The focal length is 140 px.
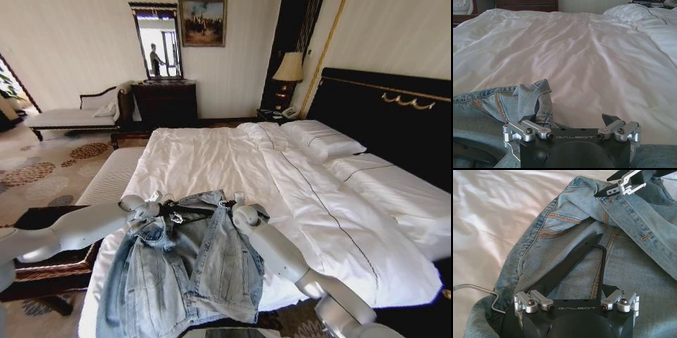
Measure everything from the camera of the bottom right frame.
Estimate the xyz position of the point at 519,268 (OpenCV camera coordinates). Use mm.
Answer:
(-84, 23, 246)

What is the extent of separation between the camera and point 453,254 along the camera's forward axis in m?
0.31

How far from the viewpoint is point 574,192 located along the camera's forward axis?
325 millimetres

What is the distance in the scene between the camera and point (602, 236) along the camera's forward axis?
1.106 feet

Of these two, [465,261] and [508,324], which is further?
[465,261]

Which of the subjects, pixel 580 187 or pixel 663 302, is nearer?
pixel 663 302

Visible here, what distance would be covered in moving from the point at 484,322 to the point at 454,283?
0.579ft

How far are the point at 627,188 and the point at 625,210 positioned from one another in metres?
0.04

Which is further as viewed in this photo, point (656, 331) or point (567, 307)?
point (656, 331)

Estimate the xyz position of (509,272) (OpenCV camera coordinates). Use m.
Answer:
(-0.101, 0.031, 0.248)

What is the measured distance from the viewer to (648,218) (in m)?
0.28

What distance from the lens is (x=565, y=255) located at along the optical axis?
0.27 metres

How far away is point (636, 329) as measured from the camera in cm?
19.9

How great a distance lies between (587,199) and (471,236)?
301 millimetres

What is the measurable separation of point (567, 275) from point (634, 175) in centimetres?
24.1

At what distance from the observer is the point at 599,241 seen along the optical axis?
12.91 inches

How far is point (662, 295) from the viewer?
236mm

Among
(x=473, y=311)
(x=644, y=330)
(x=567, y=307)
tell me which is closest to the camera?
(x=567, y=307)

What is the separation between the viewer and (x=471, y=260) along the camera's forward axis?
0.998 feet

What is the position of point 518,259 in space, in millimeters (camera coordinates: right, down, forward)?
(-88, 6, 258)

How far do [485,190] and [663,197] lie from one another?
0.56 m

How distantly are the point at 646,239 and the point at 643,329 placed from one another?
6.62 inches

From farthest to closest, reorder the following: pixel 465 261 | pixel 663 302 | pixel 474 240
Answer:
pixel 474 240, pixel 465 261, pixel 663 302
